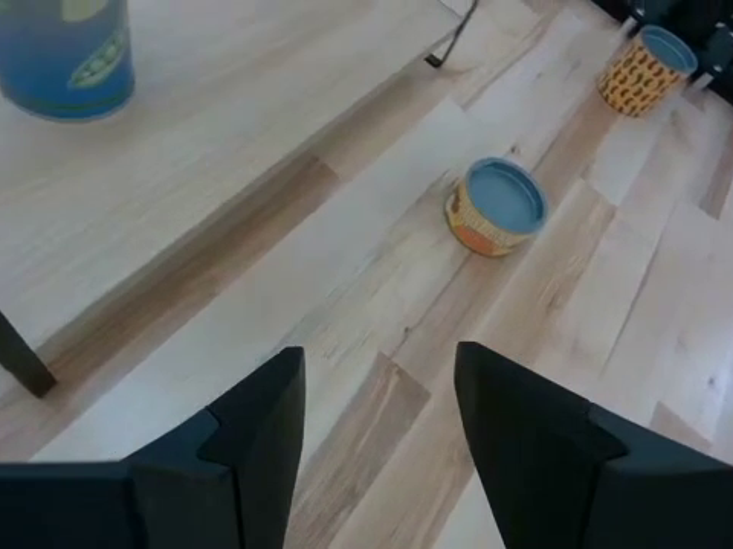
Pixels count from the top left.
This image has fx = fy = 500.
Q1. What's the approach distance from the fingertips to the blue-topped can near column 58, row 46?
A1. approx. 14.1 cm

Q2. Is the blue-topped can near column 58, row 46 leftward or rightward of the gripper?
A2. left

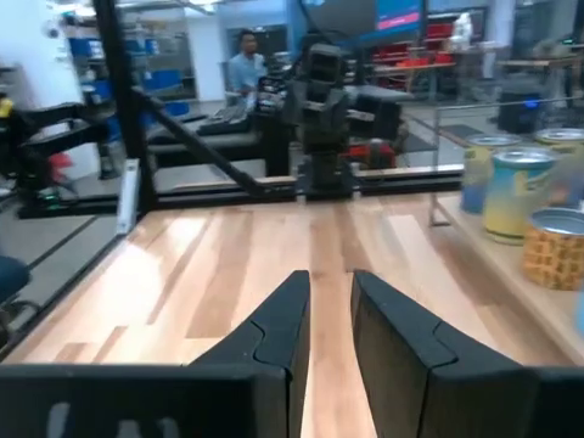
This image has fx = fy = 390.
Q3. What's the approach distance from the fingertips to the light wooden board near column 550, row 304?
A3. approx. 20.4 cm

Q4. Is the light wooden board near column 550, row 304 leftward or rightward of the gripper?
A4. right

